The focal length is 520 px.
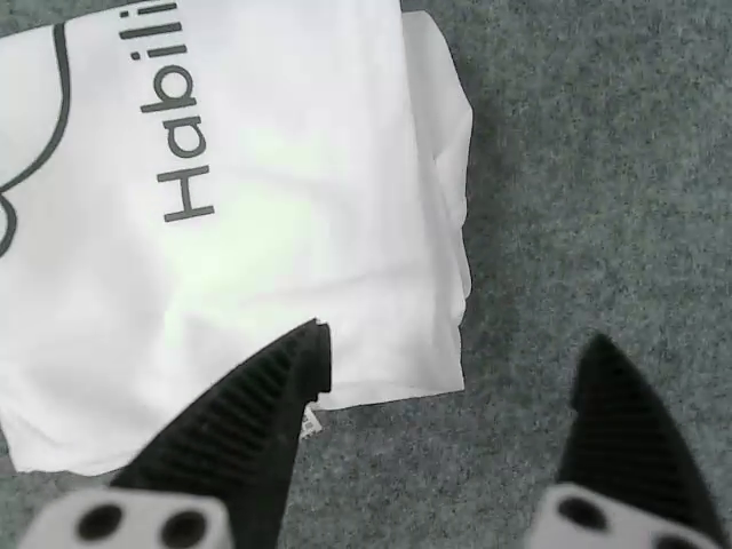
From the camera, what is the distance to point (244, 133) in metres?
0.17

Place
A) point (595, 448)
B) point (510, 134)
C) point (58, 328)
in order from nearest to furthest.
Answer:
point (595, 448) < point (58, 328) < point (510, 134)

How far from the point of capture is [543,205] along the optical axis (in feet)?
0.73

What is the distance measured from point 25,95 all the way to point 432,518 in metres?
0.23

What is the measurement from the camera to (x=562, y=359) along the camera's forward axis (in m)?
0.23

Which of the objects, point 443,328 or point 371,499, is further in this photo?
point 371,499

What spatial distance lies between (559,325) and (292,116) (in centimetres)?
14.6

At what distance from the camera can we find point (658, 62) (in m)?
0.22

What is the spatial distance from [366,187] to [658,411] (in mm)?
106

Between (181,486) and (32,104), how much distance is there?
0.459 ft

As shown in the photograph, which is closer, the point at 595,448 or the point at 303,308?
the point at 595,448

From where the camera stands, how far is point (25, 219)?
166 mm

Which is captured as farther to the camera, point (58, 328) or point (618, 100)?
point (618, 100)

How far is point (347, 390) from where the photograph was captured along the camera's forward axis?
187mm

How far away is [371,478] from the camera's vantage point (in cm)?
22.8

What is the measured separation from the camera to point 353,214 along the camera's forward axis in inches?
6.80

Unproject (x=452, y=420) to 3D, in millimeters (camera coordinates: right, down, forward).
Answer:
(41, 66, 229)

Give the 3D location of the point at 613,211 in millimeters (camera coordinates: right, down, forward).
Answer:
(109, -26, 225)

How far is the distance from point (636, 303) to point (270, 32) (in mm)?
188

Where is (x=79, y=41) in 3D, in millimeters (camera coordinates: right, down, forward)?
(-86, -70, 160)

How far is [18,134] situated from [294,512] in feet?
0.58

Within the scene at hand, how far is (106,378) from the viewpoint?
172mm

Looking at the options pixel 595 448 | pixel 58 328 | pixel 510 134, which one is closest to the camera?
pixel 595 448
